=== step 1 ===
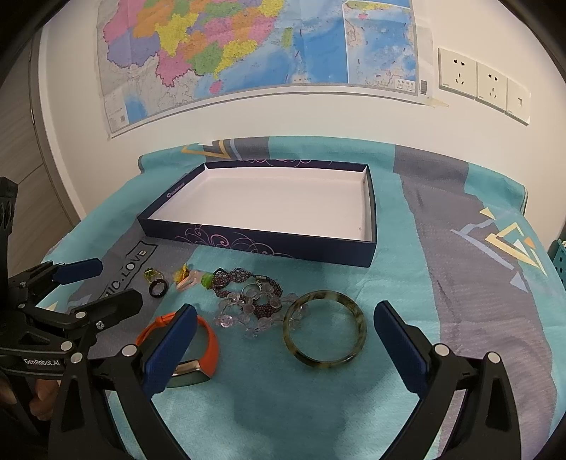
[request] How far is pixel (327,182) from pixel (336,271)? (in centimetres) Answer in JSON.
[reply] {"value_cm": 18.0}
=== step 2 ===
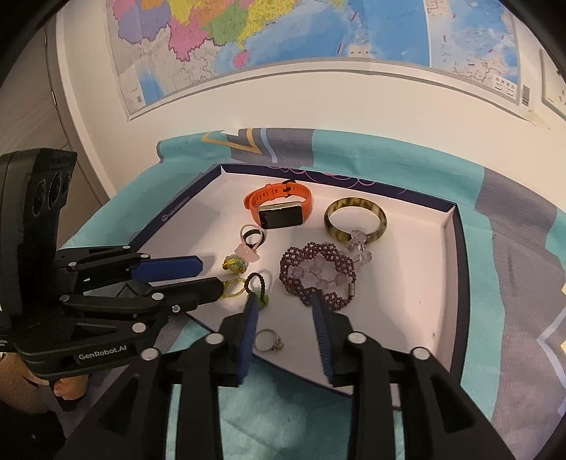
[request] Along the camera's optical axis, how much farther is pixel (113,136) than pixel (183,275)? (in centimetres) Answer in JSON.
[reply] {"value_cm": 44.5}
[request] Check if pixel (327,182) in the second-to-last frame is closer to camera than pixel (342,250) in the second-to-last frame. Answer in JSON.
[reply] {"value": false}
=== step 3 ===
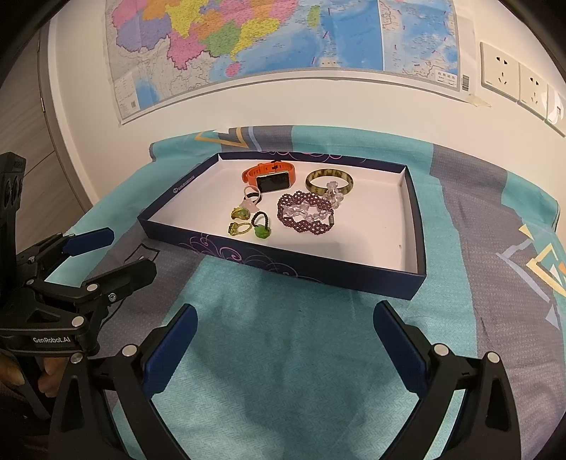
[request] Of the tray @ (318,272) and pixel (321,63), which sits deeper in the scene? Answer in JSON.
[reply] {"value": "pixel (321,63)"}
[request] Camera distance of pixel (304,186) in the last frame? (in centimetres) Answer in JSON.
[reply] {"value_cm": 27.3}
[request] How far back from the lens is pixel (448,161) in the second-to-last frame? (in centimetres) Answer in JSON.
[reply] {"value_cm": 20.8}
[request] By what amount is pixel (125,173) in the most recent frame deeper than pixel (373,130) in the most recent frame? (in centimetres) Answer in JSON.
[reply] {"value_cm": 37.2}
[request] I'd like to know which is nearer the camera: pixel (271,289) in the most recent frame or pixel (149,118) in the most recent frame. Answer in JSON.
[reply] {"value": "pixel (271,289) in the most recent frame"}
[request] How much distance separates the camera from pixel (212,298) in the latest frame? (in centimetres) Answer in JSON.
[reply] {"value_cm": 16.9}
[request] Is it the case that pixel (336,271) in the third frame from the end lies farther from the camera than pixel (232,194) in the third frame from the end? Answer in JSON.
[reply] {"value": false}
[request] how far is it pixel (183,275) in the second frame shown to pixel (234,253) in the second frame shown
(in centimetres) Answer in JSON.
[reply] {"value_cm": 5.0}
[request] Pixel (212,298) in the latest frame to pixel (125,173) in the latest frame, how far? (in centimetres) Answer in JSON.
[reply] {"value_cm": 86.4}
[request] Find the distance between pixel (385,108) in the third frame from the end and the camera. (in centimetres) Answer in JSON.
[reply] {"value_cm": 31.4}
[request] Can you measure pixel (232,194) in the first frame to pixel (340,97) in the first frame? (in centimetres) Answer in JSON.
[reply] {"value_cm": 27.0}
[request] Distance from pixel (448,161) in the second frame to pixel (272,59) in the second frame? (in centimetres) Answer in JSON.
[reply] {"value_cm": 28.6}
